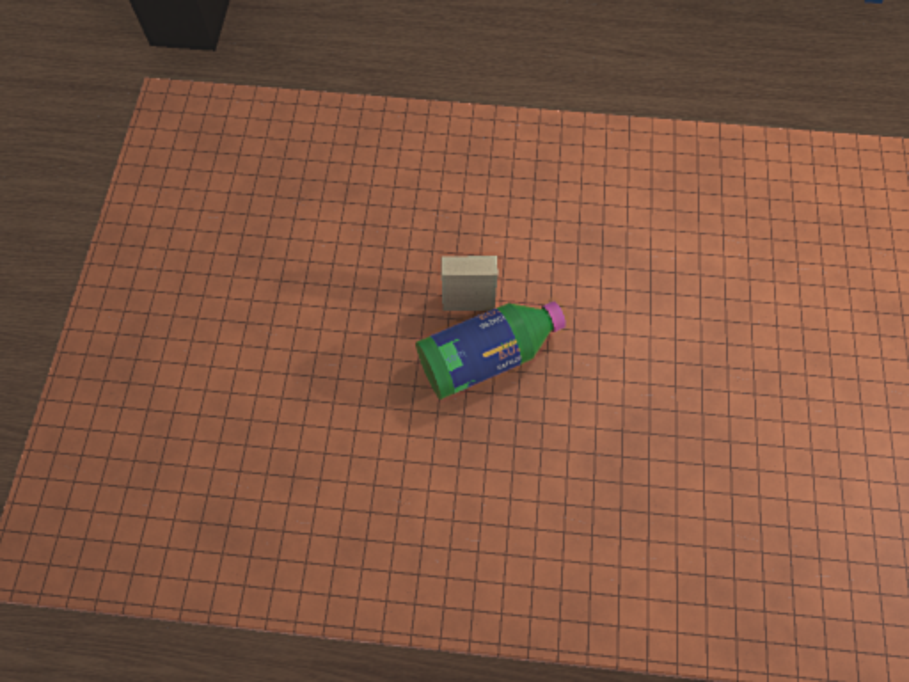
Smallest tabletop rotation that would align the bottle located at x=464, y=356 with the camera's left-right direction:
25°
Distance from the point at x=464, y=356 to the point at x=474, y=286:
80 mm
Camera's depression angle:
66°
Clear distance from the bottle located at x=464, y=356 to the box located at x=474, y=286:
14 mm
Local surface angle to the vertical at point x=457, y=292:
0°
